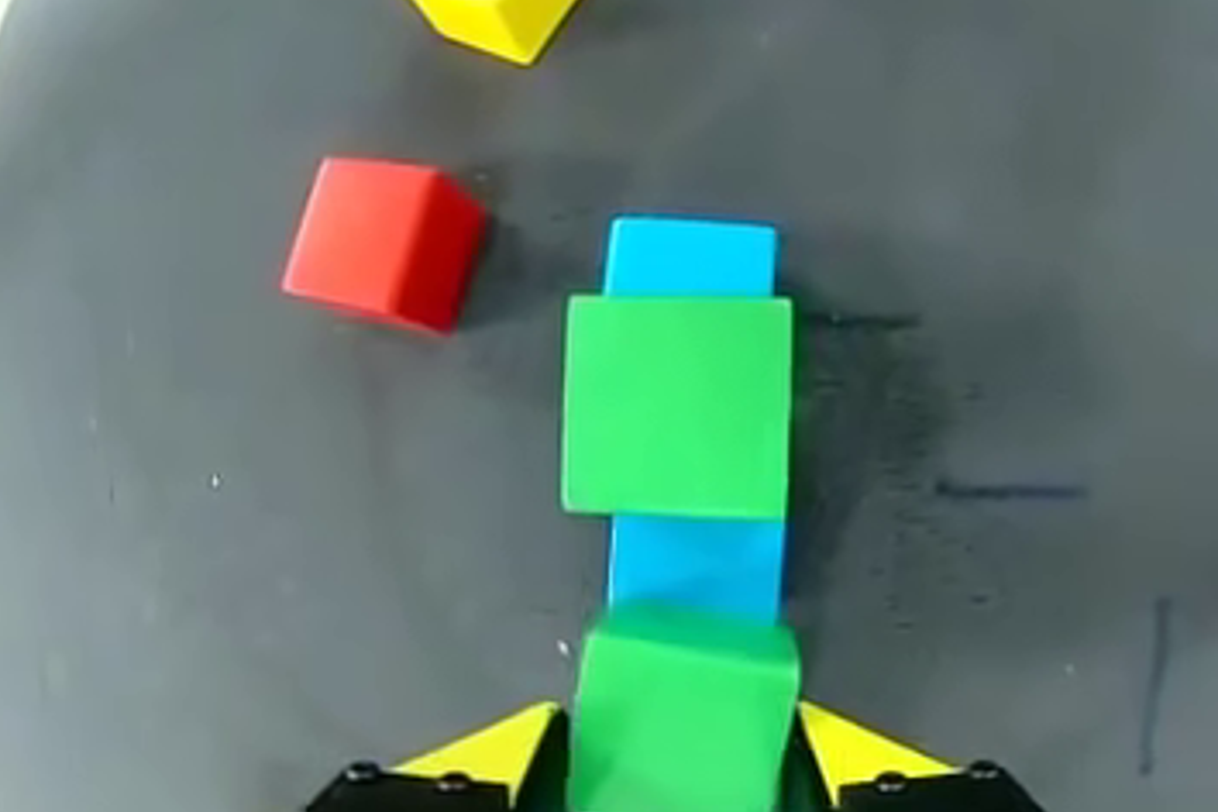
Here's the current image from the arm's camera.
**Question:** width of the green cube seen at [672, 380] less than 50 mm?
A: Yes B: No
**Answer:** A: Yes

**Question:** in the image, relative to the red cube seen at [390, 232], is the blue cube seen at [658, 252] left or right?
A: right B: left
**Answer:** A: right

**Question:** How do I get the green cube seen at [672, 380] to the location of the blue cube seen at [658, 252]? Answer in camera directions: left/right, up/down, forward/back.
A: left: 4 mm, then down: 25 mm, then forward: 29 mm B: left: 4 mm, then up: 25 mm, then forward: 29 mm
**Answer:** B: left: 4 mm, then up: 25 mm, then forward: 29 mm

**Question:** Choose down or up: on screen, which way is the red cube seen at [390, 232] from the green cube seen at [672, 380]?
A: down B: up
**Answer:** B: up

